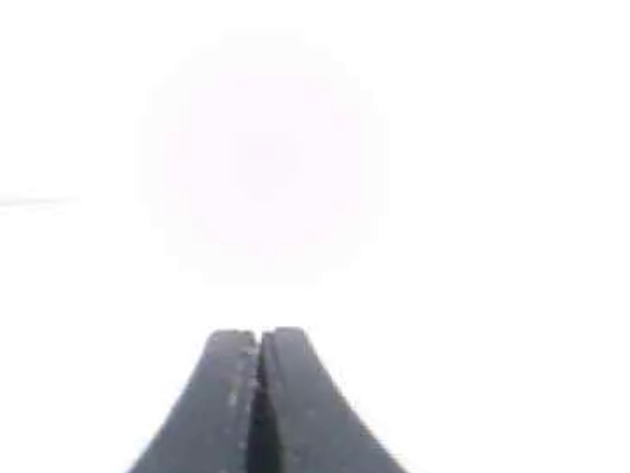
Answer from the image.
Guess how far the point at x=23, y=227 is from the lens.
approx. 65.6 cm
The point at x=119, y=37: more than 140 cm from the lens or not? Return a boolean.
false
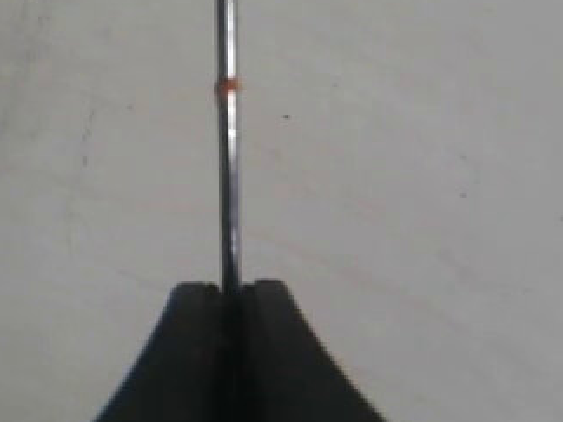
Guess how far the point at x=548, y=49 is from the lens.
approx. 18.8 cm
The point at x=473, y=183: more than 39 cm from the lens or not? Return a boolean.
false
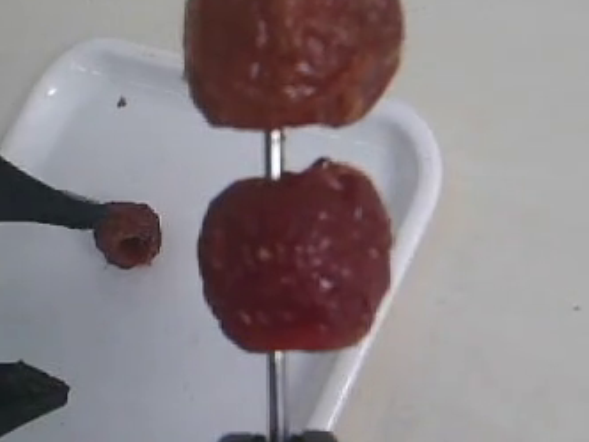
Guess how far the white tray near x=126, y=398 is from the lens.
approx. 28.7 cm
The point at x=144, y=345: more than 10 cm from the lens or not? Return a boolean.
true
